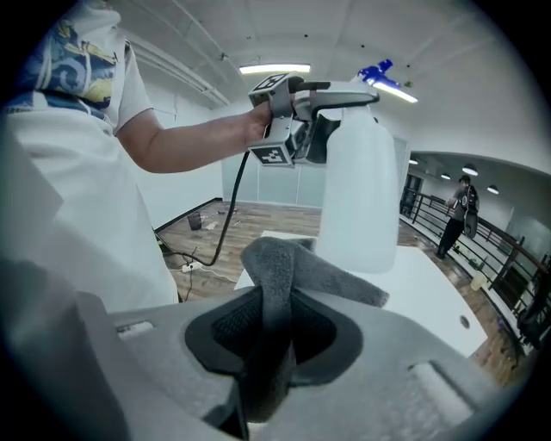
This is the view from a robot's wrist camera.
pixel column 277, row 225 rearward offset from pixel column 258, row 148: 2.3m
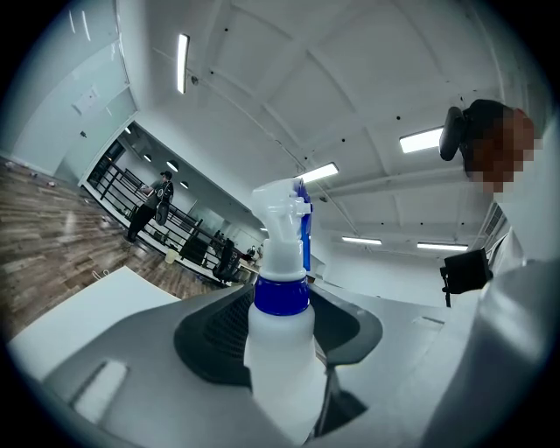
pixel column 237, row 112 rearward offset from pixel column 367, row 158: 0.4m
